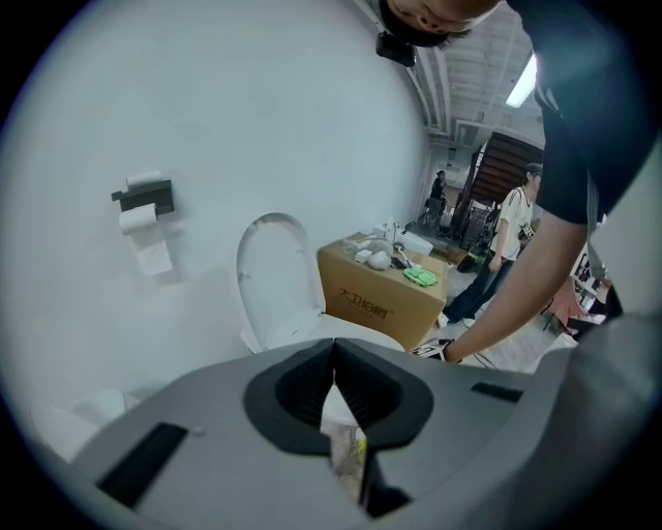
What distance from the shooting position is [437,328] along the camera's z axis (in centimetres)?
121.5

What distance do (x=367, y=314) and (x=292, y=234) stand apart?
667 mm

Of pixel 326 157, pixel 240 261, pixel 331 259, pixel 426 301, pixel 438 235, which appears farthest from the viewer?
pixel 438 235

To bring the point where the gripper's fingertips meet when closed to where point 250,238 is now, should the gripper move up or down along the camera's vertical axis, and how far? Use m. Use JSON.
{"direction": "up", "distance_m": 0.130}

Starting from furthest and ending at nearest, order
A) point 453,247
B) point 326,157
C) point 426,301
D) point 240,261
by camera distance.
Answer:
point 453,247, point 326,157, point 426,301, point 240,261

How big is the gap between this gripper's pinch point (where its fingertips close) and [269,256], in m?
0.468

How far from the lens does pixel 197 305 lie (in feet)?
1.666

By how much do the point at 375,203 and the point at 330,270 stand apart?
36.83 inches

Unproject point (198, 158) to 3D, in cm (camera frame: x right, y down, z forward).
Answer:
(-40.7, -32.6, 34.5)

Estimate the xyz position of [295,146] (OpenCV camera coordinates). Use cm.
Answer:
(-15.1, -52.6, 59.8)

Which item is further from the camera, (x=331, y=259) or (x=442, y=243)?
(x=442, y=243)

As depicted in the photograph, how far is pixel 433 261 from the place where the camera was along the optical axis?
1017 mm

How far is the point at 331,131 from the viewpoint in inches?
28.01

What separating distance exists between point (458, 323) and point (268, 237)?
1.793m

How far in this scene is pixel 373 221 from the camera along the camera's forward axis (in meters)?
1.604

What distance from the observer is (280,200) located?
2.177 ft

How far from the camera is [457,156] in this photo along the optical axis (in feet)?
8.906

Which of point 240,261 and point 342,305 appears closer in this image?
point 240,261

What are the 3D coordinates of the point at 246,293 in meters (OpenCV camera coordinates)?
(-0.262, 0.096, 0.460)

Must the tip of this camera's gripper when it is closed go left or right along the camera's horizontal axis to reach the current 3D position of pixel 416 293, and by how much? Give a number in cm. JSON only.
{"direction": "right", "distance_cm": 42.0}

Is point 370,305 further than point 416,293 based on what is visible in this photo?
Yes

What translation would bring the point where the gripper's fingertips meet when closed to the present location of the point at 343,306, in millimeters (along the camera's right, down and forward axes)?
(93, 243, 929)

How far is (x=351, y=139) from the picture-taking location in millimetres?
852

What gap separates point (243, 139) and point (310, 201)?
449 mm

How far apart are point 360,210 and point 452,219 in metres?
3.559

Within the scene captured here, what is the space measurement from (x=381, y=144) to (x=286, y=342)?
163.4 centimetres

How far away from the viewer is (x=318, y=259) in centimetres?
105.1
